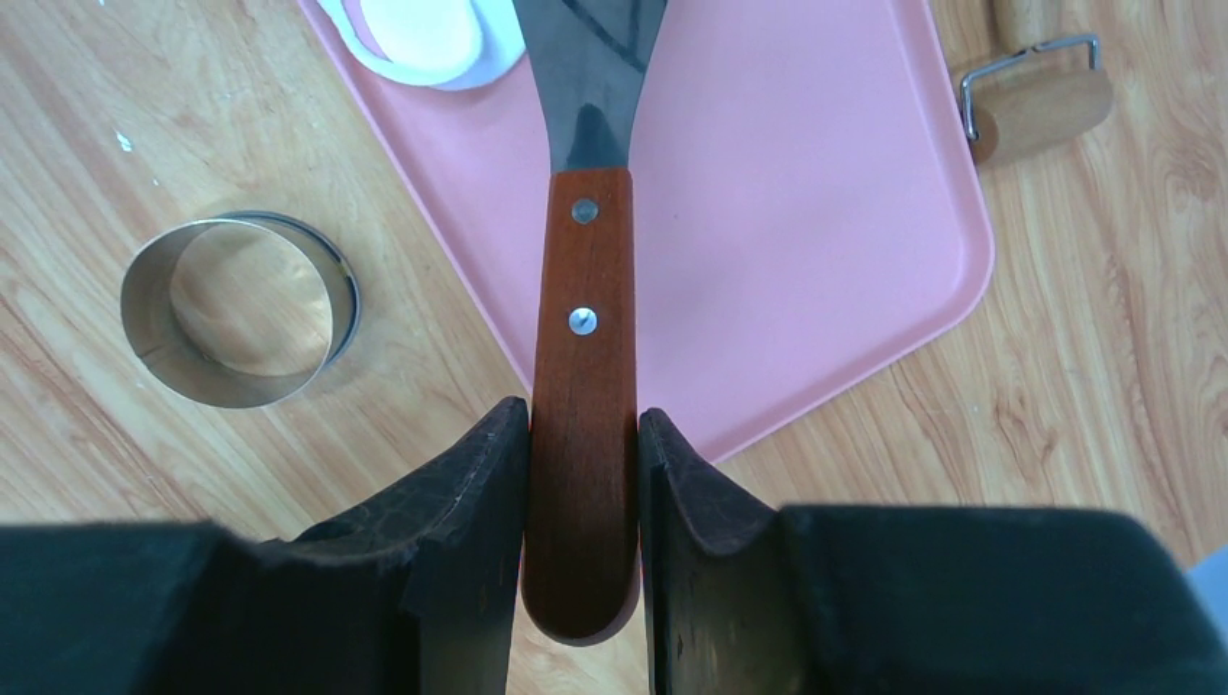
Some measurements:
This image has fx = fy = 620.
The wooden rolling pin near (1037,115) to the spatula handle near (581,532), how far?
10.6 inches
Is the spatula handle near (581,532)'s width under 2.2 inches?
yep
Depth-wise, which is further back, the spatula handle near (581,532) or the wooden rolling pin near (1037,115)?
the wooden rolling pin
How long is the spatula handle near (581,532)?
4.3 inches
